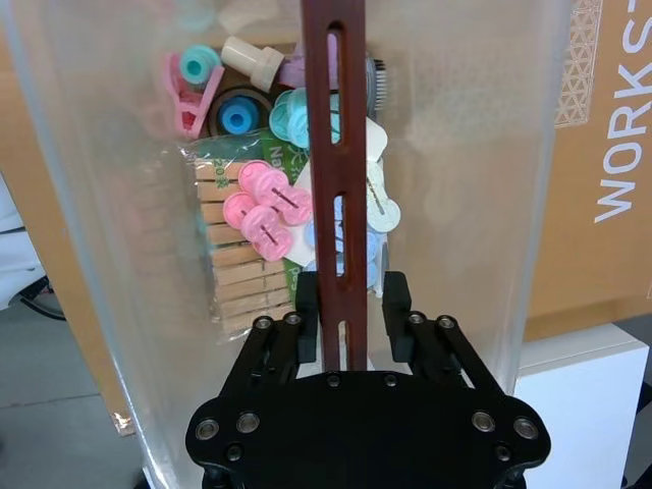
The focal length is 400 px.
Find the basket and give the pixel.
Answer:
[93, 223]

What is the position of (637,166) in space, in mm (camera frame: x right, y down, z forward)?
(285, -72, 361)

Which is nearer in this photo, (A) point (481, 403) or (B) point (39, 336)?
(A) point (481, 403)

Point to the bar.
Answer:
[340,121]

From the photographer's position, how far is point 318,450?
101 millimetres

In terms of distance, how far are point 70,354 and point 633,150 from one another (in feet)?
3.370

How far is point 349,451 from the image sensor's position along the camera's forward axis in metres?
0.101

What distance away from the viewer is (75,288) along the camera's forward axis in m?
0.313

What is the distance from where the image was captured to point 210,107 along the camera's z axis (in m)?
0.273

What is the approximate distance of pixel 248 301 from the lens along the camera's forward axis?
1.062ft

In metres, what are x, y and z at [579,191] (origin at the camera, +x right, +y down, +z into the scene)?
(0.231, -0.049, 0.359)

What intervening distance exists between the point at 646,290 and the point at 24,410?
117.4cm

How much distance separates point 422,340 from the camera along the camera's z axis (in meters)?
0.146

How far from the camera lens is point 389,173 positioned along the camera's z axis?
321 millimetres

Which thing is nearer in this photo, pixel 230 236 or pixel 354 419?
pixel 354 419

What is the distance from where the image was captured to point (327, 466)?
0.098 meters

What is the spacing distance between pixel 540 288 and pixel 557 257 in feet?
0.115

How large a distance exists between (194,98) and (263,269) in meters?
0.131

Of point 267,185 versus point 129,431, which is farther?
point 129,431
